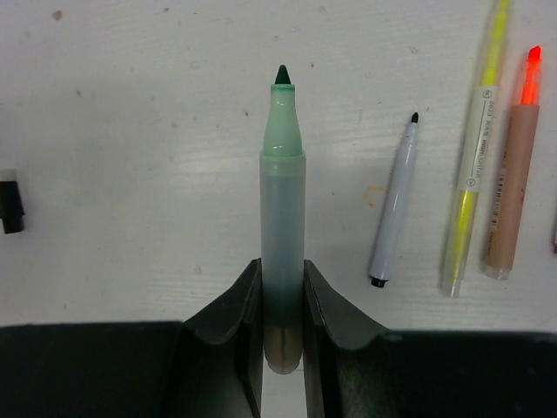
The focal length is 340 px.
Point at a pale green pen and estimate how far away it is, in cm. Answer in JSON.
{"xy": [283, 156], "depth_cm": 9.3}
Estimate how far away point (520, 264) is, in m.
0.165
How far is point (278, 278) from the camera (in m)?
0.104
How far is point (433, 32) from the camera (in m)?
0.163
